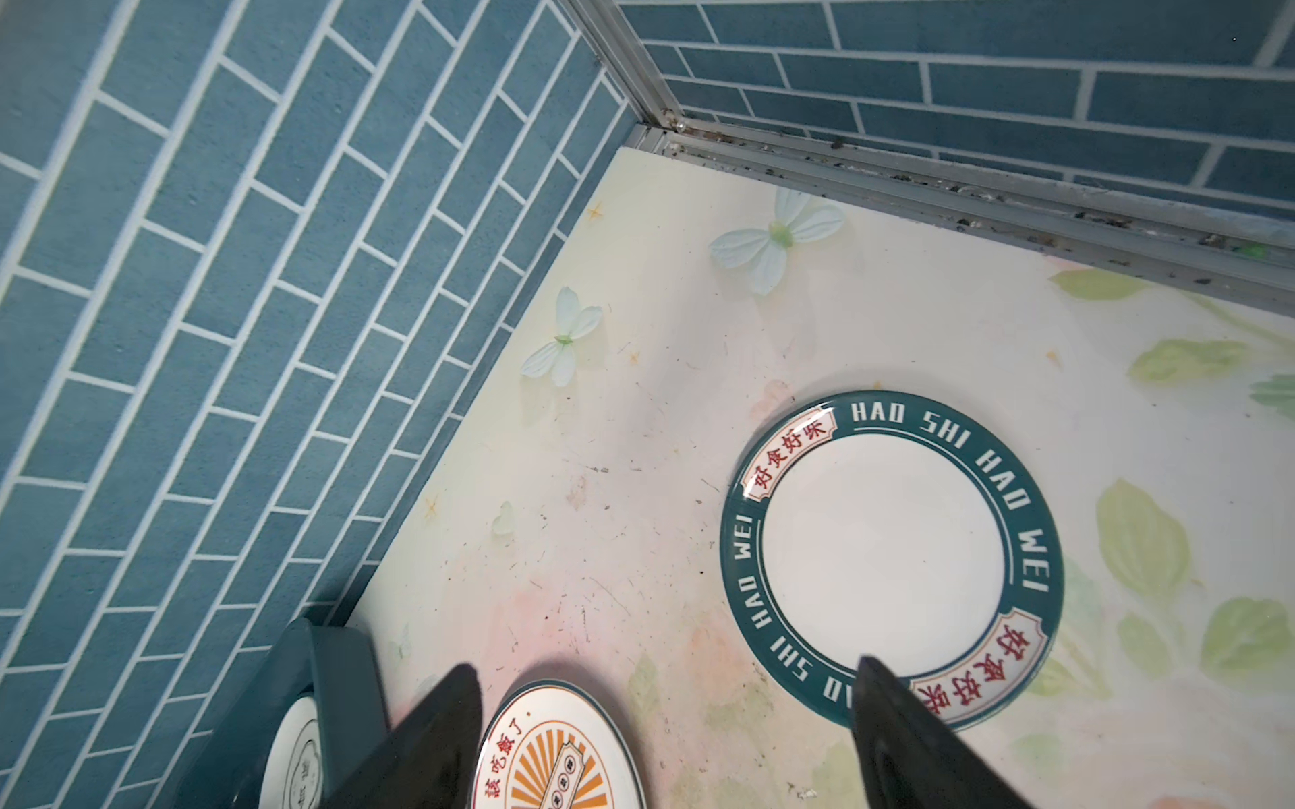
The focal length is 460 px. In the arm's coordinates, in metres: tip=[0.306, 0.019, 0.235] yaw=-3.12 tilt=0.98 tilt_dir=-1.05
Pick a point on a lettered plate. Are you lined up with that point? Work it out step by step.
Lettered plate: at (892, 549)
Going straight down, the gripper lands at: (877, 629)
Offset right in the image ≈ 0.015 m
Offset up in the image ≈ 0.042 m
Image right, in the arm's axes = (cos(yaw), sin(yaw)) = (cos(-3.12), sin(-3.12)) = (-1.000, -0.022)
Image up, in the arm's axes = (-sin(yaw), cos(yaw)) = (0.022, -1.000)
Move = offset right × image right + offset up × image up = 0.015 × (-1.000, -0.022) + 0.042 × (0.022, -1.000) = (-0.014, -0.042) m
Goal = tip + move = (0.306, 0.019) + (-0.014, -0.042) = (0.292, -0.023) m
Length of the move = √((-0.014)² + (-0.042)²) = 0.044 m
Lined up (within 0.02 m)? 0.044 ≥ 0.02, so no
